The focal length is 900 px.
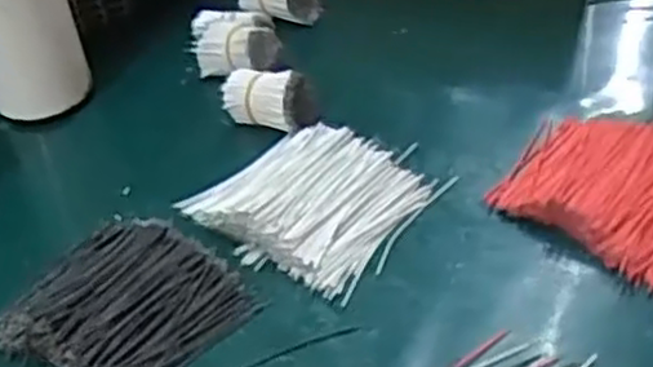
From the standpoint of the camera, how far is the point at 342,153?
0.482 m

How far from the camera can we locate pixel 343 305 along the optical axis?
42.3cm

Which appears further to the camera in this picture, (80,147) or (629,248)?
(80,147)

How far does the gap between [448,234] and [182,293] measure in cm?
13.6

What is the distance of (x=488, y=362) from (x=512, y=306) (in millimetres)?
34

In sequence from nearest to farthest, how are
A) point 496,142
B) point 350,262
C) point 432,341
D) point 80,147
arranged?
point 432,341, point 350,262, point 496,142, point 80,147

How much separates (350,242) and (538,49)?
206 mm

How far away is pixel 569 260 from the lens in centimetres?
42.7

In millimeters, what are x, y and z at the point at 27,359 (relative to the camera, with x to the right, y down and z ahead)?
(-139, 82, 416)

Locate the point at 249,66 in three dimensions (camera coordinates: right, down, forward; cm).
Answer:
(-4.7, -7.2, 55.4)

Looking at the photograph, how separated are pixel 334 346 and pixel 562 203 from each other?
0.433 ft

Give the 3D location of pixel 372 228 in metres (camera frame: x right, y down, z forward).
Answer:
(0.023, 0.023, 0.455)

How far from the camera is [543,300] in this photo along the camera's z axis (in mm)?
409

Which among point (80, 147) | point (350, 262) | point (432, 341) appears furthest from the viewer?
point (80, 147)

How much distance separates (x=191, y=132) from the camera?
57.4 cm

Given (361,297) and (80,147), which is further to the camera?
(80,147)

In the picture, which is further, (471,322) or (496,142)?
(496,142)

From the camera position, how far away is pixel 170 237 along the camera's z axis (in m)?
0.448

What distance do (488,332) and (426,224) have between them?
0.079 m

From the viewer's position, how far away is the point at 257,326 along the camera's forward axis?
1.371 feet

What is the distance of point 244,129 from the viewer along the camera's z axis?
0.537 metres

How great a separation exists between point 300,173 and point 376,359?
118 mm

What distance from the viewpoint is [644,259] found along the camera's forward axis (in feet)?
1.361
